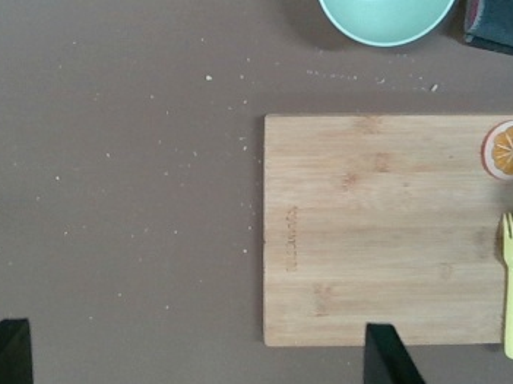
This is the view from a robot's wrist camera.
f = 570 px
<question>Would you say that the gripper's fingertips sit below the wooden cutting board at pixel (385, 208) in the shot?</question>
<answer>yes</answer>
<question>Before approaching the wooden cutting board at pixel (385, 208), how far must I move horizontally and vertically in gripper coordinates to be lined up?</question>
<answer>right: 15.3 centimeters, then down: 5.8 centimeters</answer>
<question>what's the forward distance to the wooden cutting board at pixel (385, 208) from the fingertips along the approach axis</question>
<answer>approximately 37.1 centimeters</answer>
